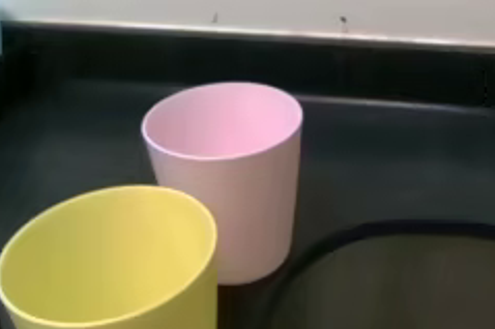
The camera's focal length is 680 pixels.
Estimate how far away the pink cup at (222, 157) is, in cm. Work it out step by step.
Physical size: about 9.8 cm
Opposite edges: (222, 83), (222, 282)
Apparent size = 282 - 83 = 199 px
Depth = focal length * physical size / apparent size = 680 * 9.8 / 199 = 33.5 cm
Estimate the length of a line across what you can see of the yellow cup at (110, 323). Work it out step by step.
Physical size: about 6.6 cm
Opposite edges: (15, 323), (214, 323)
Apparent size = 214 - 15 = 199 px
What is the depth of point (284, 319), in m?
0.318
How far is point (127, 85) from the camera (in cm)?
53.2
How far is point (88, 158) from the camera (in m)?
0.443
